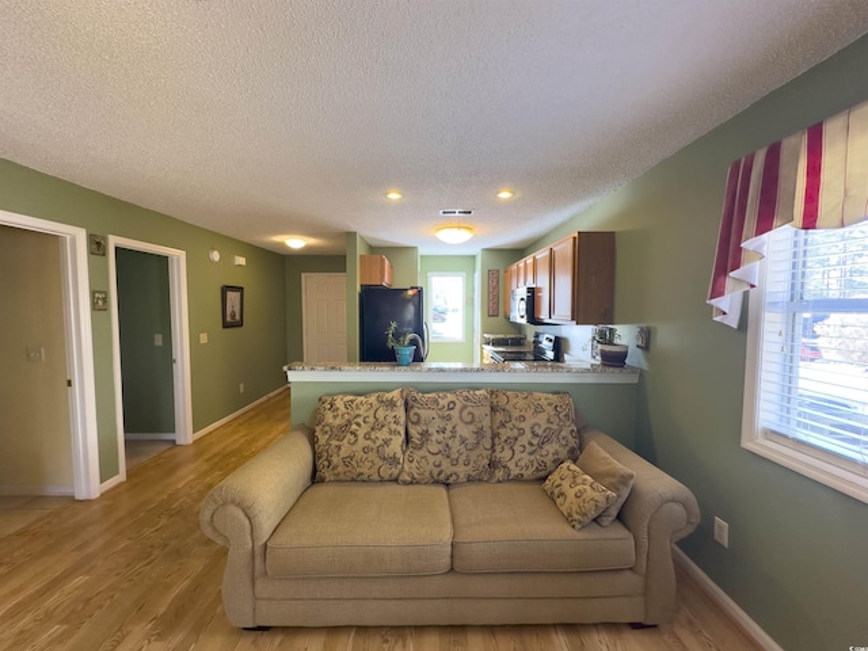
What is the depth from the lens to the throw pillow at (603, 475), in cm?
174.6
